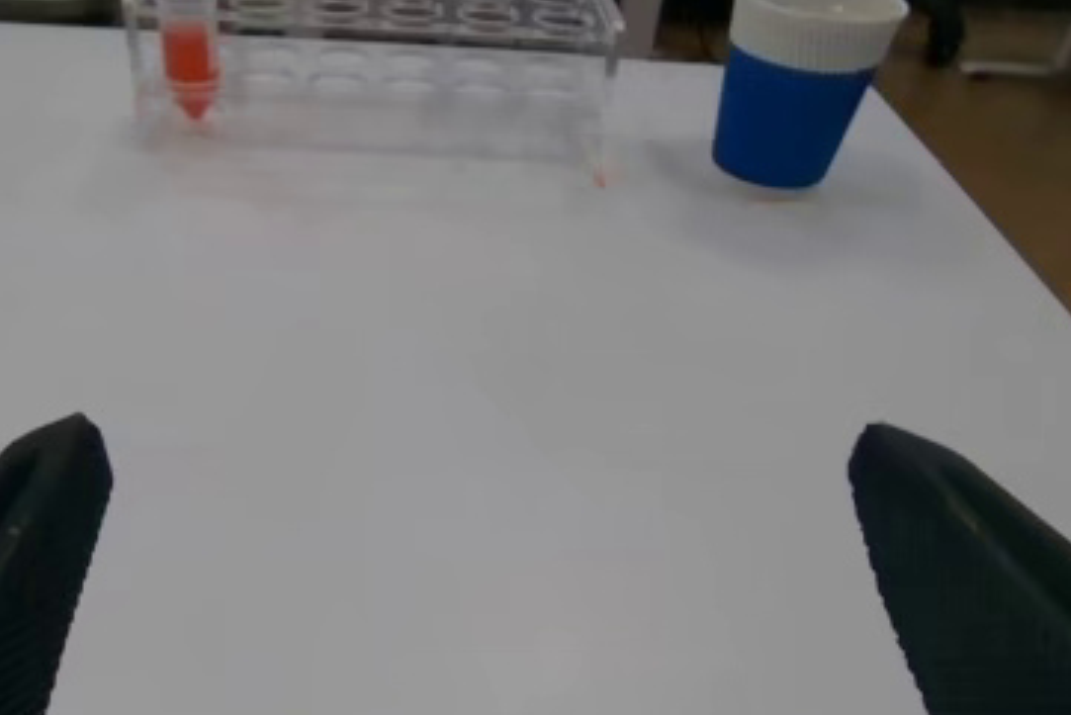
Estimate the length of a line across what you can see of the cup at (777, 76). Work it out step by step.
True size ≈ 6.5 cm
Edge pixels: (724, 69), (865, 90)
Size in pixels = √((865 − 724)² + (90 − 69)²) = 143 px
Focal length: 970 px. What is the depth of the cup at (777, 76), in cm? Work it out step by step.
Depth = focal length × true size / size in pixels = 970 × 6.5 / 143 = 44.1 cm
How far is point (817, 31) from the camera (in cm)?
42.3
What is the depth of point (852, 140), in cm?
54.6
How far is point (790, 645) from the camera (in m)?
0.287
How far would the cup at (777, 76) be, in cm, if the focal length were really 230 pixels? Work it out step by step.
Depth = focal length × true size / size in pixels = 230 × 6.5 / 143 = 10.5 cm
